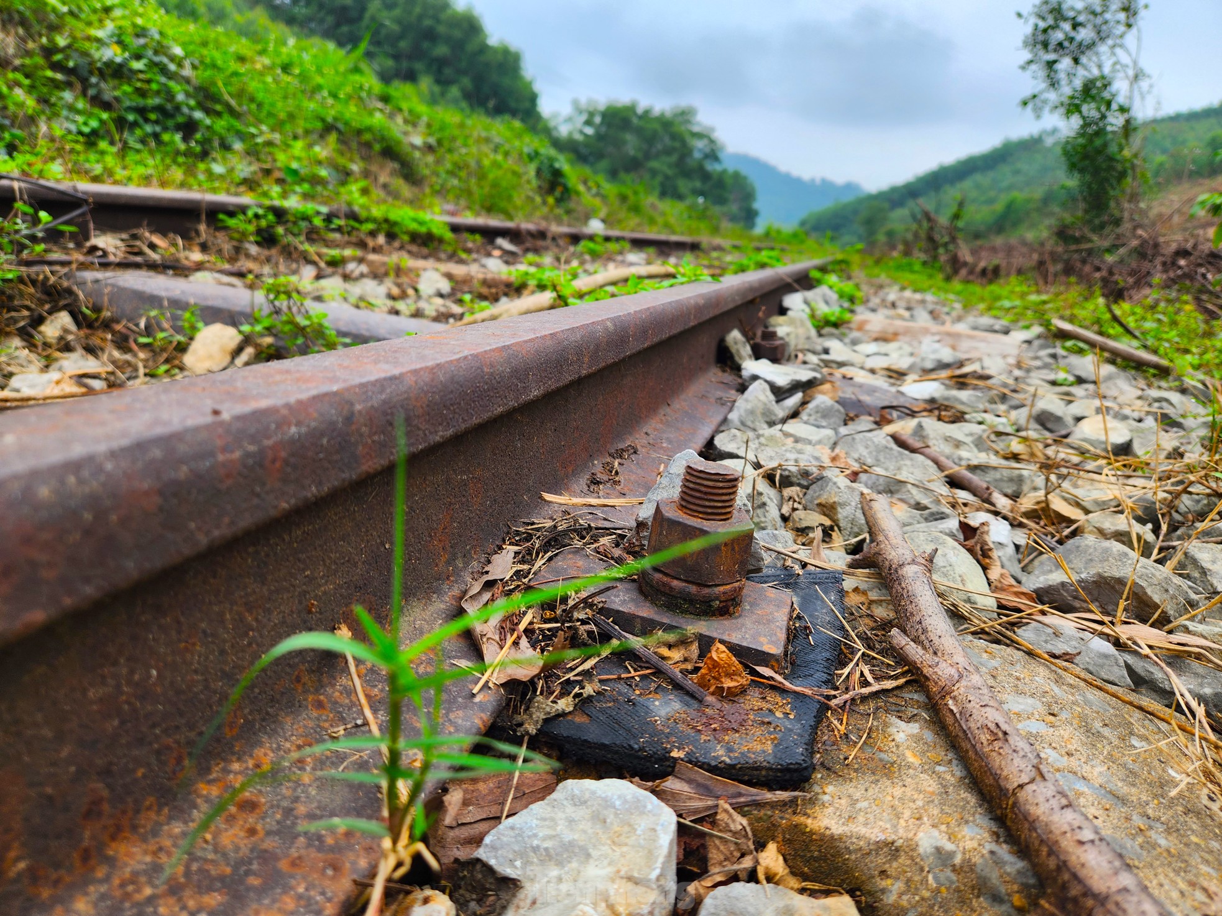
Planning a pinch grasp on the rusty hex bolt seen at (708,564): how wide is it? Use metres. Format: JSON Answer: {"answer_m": 0.043}
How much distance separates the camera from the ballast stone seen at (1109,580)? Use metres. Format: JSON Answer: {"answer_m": 0.433}
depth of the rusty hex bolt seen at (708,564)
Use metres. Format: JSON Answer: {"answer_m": 0.334}
